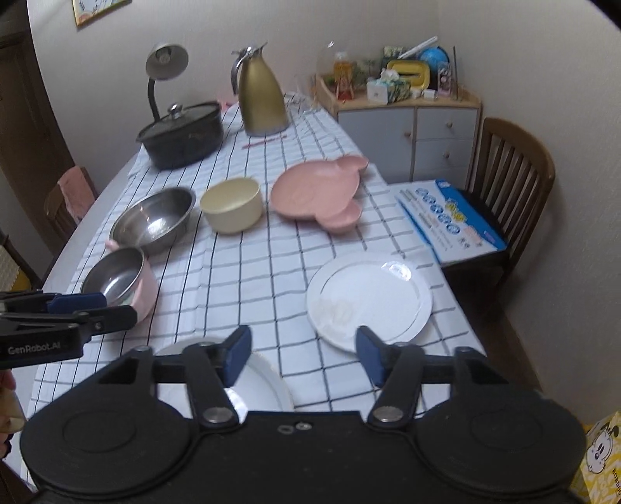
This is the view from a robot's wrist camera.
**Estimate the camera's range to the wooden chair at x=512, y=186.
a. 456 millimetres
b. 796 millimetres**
b. 796 millimetres

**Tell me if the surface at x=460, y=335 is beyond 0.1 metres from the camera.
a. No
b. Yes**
b. Yes

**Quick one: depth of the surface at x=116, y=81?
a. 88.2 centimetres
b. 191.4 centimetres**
a. 88.2 centimetres

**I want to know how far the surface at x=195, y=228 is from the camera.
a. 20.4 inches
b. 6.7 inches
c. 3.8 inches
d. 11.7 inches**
a. 20.4 inches

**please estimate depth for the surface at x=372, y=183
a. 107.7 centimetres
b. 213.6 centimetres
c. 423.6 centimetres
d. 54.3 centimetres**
d. 54.3 centimetres

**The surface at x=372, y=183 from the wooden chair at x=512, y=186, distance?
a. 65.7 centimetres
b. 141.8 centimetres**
a. 65.7 centimetres

